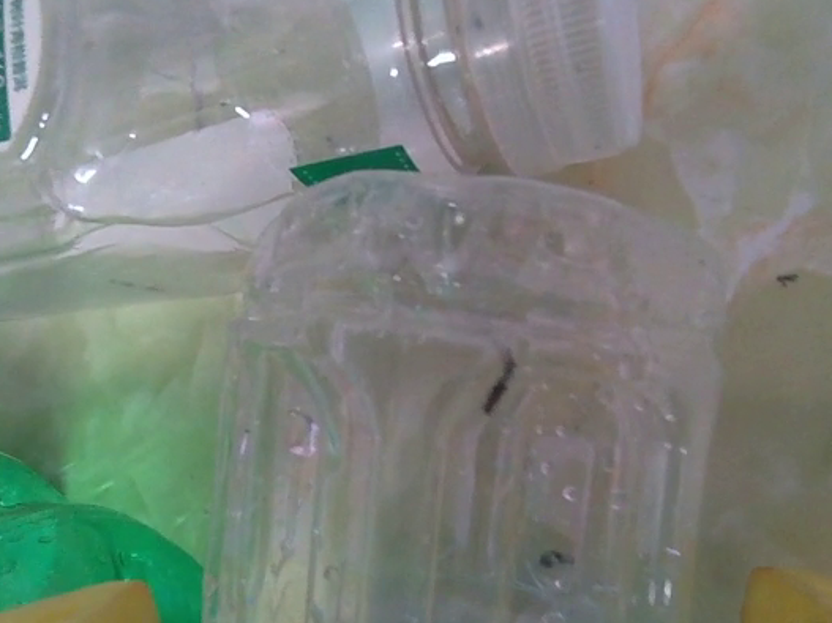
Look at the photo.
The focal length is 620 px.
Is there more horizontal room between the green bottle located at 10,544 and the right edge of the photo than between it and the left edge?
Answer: yes
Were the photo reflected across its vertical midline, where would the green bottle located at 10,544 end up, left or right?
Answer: right
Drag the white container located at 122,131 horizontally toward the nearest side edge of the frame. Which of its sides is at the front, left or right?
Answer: left
